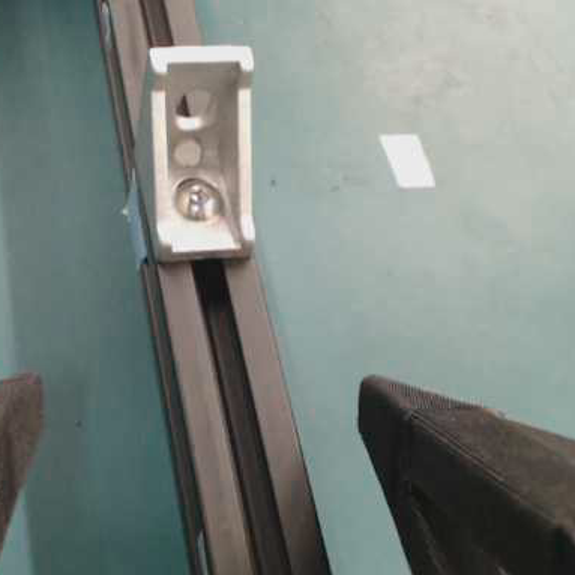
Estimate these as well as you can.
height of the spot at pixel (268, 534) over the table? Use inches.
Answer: Relative to the table, the height of the spot at pixel (268, 534) is 1.4 inches.
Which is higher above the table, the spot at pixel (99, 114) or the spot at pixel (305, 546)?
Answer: Of the spot at pixel (99, 114) and the spot at pixel (305, 546), the spot at pixel (305, 546) is higher.
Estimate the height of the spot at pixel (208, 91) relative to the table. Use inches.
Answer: Relative to the table, the height of the spot at pixel (208, 91) is 2.1 inches.
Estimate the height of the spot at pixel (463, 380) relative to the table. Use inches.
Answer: Relative to the table, the height of the spot at pixel (463, 380) is 0.0 inches.
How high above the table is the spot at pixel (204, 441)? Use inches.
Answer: Relative to the table, the height of the spot at pixel (204, 441) is 1.4 inches.
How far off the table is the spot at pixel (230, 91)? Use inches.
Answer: Measured up from the table, the spot at pixel (230, 91) is at 2.2 inches.
